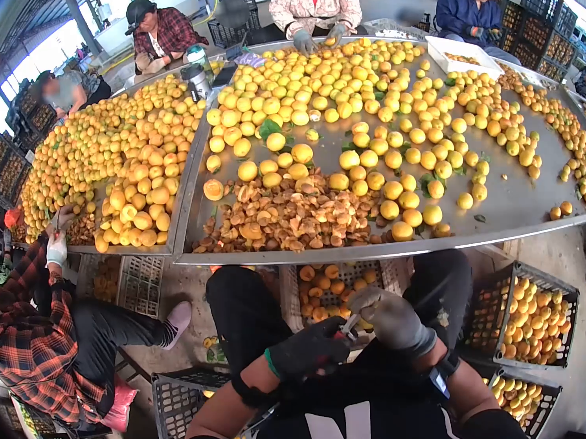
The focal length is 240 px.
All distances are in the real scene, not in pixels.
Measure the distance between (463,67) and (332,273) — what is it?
106.8 cm

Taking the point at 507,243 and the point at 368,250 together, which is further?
the point at 507,243

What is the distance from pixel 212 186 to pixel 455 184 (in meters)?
0.652

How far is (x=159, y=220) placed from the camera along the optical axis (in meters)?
0.554

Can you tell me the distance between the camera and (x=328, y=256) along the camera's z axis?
19.10 inches

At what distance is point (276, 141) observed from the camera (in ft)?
2.117

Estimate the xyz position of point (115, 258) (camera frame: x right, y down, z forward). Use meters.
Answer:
(-0.746, 0.167, 0.800)

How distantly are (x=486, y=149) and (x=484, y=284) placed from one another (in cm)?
52.3

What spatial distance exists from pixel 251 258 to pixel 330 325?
22.9 centimetres

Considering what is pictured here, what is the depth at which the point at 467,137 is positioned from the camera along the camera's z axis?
2.056 feet

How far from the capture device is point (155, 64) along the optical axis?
923 mm

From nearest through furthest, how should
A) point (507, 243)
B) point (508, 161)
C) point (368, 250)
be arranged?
point (368, 250) < point (508, 161) < point (507, 243)

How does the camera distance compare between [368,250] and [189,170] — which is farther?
[189,170]

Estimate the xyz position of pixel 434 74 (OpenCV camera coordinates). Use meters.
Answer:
(0.613, -0.645, 0.787)

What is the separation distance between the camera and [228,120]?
0.672 meters

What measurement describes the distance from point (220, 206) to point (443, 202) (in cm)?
58.9

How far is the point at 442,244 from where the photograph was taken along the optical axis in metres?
0.449

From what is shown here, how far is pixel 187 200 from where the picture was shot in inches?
22.97

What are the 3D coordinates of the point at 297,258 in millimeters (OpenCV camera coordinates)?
(9, 79, 488)

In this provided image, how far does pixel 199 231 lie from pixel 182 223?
5.4cm

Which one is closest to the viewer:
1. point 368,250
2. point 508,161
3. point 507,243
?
point 368,250

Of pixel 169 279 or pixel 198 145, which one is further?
pixel 169 279

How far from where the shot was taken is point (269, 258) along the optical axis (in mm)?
491
